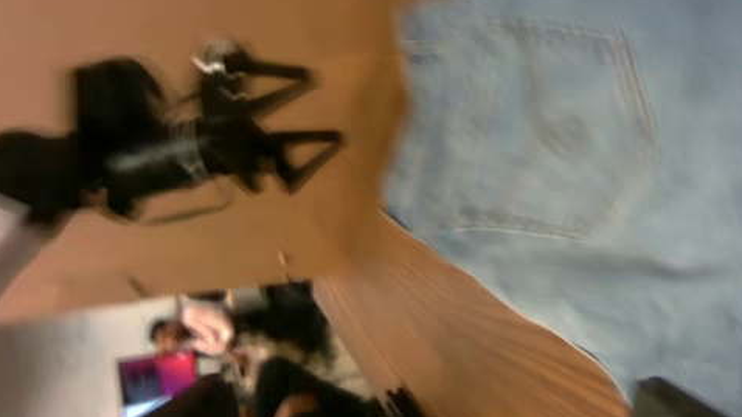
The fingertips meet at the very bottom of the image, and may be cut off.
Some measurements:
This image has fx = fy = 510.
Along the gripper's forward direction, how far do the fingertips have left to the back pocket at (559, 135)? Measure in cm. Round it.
22
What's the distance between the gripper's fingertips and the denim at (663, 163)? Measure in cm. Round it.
20
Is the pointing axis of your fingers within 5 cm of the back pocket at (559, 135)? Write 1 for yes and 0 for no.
0
